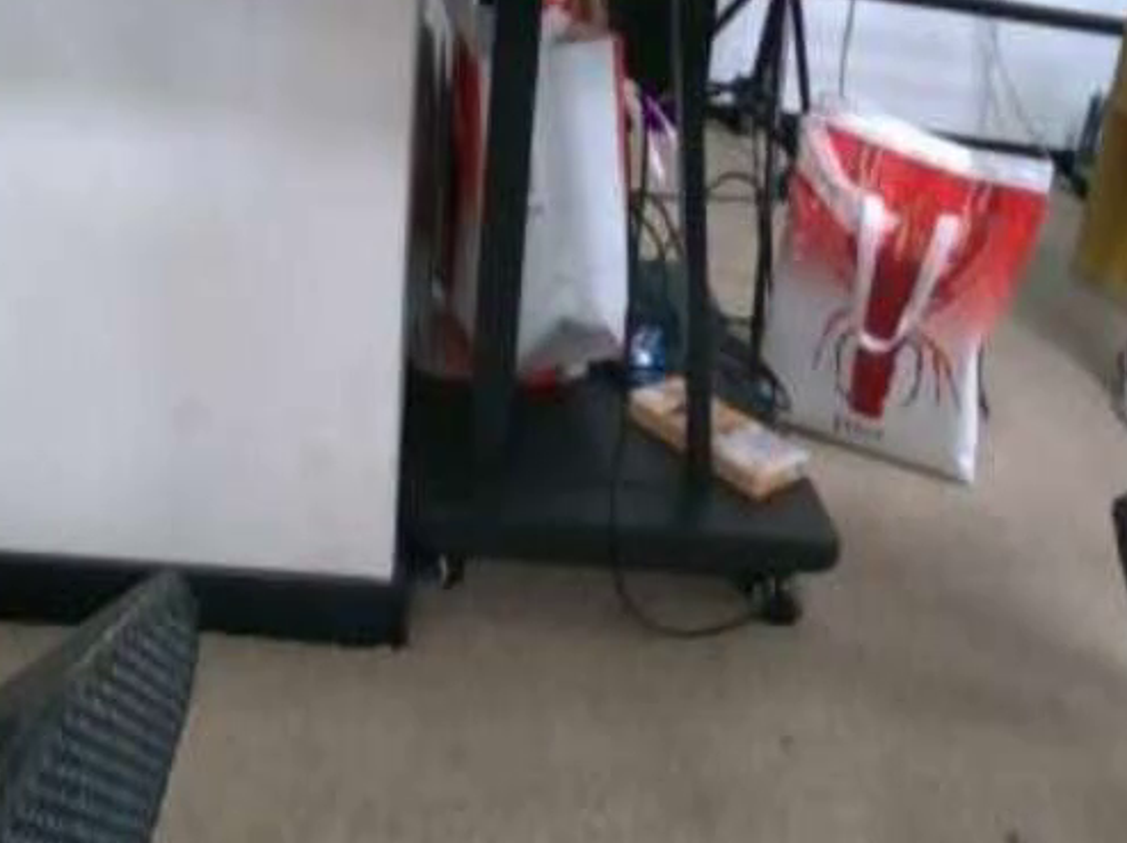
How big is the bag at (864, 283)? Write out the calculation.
Physical span ≈ 25.9 cm
Edges: (778, 261), (997, 319)
Apparent span = √((997 - 778)² + (319 - 261)²) = 227 px
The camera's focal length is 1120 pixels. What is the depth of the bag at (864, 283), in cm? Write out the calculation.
Depth = focal length · physical span / apparent span = 1120 · 25.9 / 227 = 127.8 cm
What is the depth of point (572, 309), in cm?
110.2
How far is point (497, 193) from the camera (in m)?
0.96
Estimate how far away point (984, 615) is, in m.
1.14
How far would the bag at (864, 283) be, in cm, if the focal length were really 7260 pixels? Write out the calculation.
Depth = focal length · physical span / apparent span = 7260 · 25.9 / 227 = 828.3 cm
